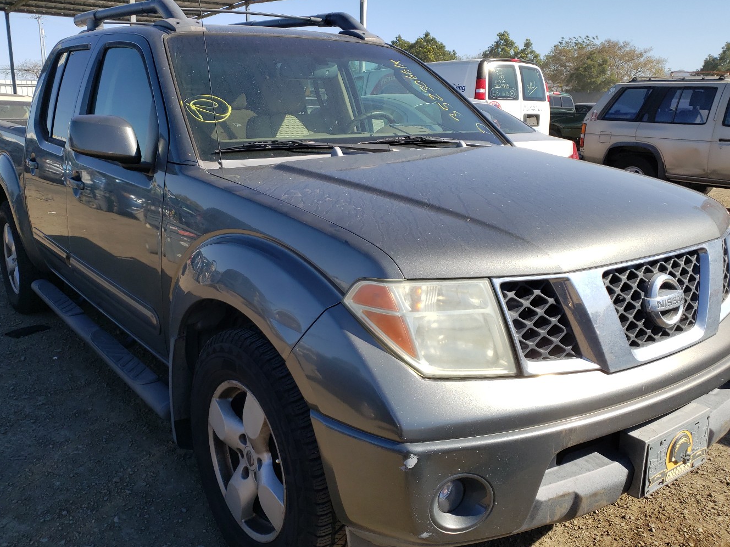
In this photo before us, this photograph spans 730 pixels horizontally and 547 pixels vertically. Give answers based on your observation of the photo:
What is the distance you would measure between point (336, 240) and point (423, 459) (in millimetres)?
609

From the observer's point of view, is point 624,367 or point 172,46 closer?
point 624,367

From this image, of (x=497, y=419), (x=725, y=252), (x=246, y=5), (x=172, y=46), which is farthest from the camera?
(x=246, y=5)

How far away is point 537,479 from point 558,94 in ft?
63.9

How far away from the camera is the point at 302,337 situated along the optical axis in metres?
1.71

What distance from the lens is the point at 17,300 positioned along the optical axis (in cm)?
479

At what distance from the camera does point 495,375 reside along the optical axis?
1.62 meters

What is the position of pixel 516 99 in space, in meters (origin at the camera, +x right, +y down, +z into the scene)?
(2.61, -3.00, 11.28)

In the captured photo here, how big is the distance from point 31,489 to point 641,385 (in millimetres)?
2447

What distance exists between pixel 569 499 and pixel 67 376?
124 inches

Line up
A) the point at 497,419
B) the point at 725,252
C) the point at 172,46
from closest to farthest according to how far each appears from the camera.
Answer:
the point at 497,419
the point at 725,252
the point at 172,46

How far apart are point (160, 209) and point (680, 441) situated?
1.95 meters

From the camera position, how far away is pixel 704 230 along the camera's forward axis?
6.89 ft

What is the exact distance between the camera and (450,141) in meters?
2.97

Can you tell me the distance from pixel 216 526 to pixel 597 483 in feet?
4.80

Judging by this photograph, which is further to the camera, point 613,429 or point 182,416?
point 182,416

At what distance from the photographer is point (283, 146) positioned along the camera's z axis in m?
2.61

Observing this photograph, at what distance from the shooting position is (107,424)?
3310 mm

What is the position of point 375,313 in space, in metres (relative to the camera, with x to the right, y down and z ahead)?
(0.03, 0.10, 1.63)

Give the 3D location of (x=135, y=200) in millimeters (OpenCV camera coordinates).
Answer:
(-944, -300, 2680)

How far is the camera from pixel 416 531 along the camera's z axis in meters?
1.59

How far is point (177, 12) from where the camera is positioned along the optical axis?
3013 millimetres

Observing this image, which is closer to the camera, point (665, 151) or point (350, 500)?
point (350, 500)
